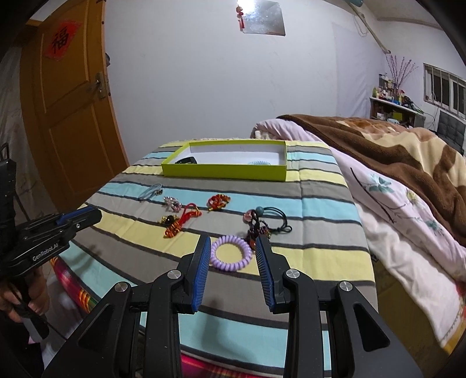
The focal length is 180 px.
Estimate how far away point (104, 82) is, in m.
0.71
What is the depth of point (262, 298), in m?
0.16
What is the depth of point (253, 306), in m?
0.15
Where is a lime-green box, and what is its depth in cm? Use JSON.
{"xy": [224, 171], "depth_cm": 35.6}
